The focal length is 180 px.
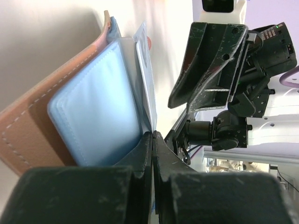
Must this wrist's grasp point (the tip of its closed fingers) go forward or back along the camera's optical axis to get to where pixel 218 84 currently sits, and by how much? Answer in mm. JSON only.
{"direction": "forward", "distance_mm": 87}

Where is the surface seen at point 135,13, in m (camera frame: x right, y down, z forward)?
(-0.021, -0.131, 0.241)

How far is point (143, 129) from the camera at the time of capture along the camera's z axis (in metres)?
0.135

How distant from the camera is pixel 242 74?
31.0 centimetres

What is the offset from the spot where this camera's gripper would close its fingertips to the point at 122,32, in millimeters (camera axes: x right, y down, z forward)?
(-35, -112, 61)

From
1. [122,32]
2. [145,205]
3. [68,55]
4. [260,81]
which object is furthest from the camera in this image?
[260,81]

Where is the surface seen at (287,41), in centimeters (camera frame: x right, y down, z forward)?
(19.1, -10.0, 25.3)

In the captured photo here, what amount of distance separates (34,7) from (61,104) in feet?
0.295

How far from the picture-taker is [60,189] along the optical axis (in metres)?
0.032

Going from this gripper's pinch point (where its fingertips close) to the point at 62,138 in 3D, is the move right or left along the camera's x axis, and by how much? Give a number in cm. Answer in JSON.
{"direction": "left", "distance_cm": 3.7}

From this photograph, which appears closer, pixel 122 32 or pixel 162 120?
pixel 122 32

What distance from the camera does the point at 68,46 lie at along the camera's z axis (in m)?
0.140

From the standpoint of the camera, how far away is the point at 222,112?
0.444 m

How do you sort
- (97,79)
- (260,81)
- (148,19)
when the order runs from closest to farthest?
(97,79) < (148,19) < (260,81)

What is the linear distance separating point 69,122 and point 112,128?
0.029m

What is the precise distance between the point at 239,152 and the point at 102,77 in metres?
0.851

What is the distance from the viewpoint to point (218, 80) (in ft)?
0.762

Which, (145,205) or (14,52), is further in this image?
(14,52)

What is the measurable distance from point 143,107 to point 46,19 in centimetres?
9.0

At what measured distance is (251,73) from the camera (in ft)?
0.984

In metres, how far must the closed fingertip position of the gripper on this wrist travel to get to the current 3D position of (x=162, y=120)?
0.192

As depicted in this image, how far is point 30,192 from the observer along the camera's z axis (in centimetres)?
3.1

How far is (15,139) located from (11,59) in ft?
0.212

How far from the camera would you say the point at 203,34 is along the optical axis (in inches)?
9.08

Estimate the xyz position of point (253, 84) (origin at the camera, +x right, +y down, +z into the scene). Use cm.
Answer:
(17.4, -4.7, 30.8)

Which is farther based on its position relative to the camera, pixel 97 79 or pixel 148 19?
pixel 148 19

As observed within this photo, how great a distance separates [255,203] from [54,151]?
0.073 meters
